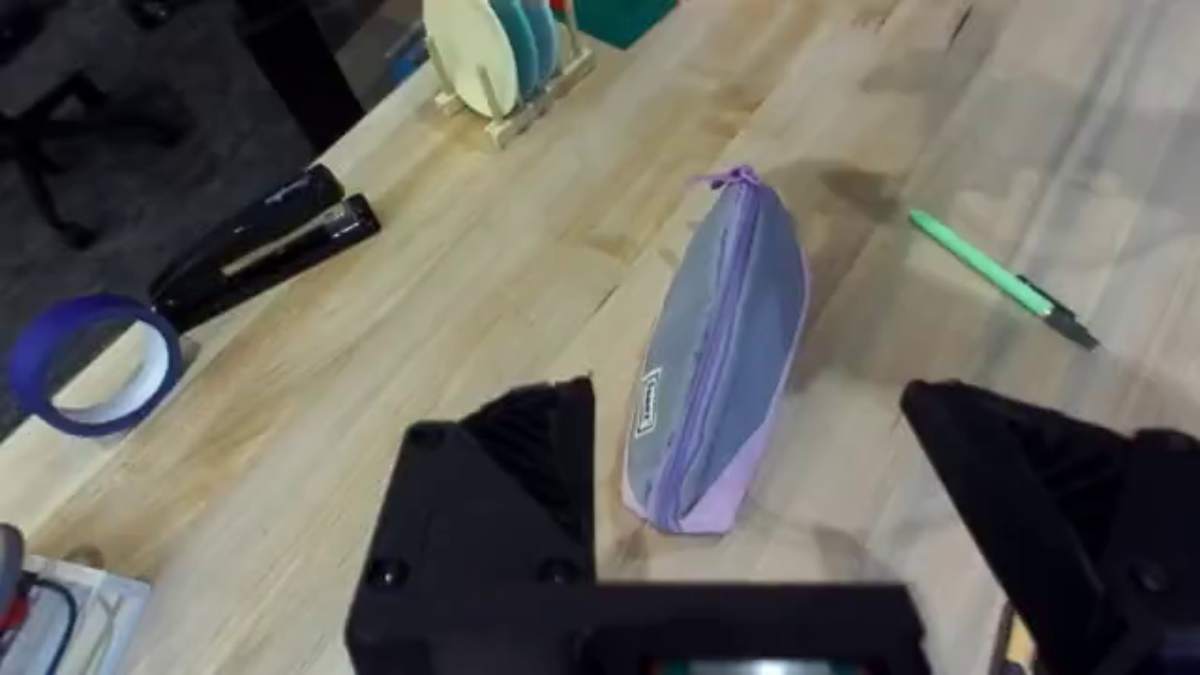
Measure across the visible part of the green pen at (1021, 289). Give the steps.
Real span ≈ 14.5 cm
Edge pixels: (914, 210), (1098, 346)
Apparent span = √((1098 − 914)² + (346 − 210)²) = 229 px
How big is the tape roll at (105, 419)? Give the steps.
Real span ≈ 9.9 cm
Edge pixels: (45, 313), (147, 415)
Apparent span = √((147 − 45)² + (415 − 313)²) = 144 px
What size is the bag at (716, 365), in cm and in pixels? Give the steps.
Real span ≈ 21.8 cm
Edge pixels: (664, 528), (773, 189)
Apparent span = √((773 − 664)² + (528 − 189)²) = 356 px
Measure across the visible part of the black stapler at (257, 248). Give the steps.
Real span ≈ 6.3 cm
Edge pixels: (239, 213), (276, 284)
Apparent span = √((276 − 239)² + (284 − 213)²) = 80 px
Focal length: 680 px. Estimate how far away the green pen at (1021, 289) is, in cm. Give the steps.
Depth = focal length × real span ÷ apparent span = 680 × 14.5 ÷ 229 = 43.1 cm
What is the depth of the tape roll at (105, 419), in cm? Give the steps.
Depth = focal length × real span ÷ apparent span = 680 × 9.9 ÷ 144 = 46.8 cm
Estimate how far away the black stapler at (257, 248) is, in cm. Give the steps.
Depth = focal length × real span ÷ apparent span = 680 × 6.3 ÷ 80 = 53.5 cm
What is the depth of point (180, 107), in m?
2.17
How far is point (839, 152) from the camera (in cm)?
54.1
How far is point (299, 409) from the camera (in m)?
0.49
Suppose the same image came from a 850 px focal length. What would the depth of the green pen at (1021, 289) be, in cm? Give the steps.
Depth = focal length × real span ÷ apparent span = 850 × 14.5 ÷ 229 = 53.8 cm
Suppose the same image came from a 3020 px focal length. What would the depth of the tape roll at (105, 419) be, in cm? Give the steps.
Depth = focal length × real span ÷ apparent span = 3020 × 9.9 ÷ 144 = 207.6 cm
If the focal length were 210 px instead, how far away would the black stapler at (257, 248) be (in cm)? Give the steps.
Depth = focal length × real span ÷ apparent span = 210 × 6.3 ÷ 80 = 16.5 cm
